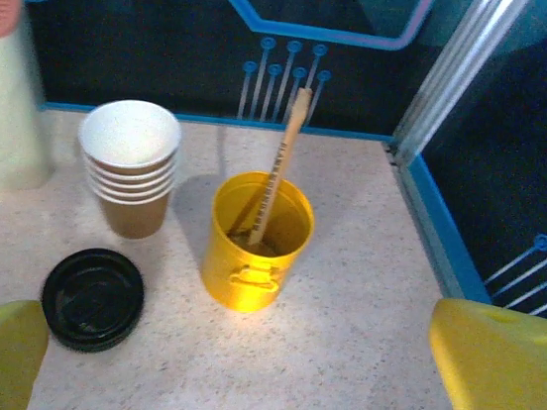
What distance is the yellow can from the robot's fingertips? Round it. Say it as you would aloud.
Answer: Twenty-six centimetres
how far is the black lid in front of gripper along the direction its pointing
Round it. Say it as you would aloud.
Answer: Twenty centimetres
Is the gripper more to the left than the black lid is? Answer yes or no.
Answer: No
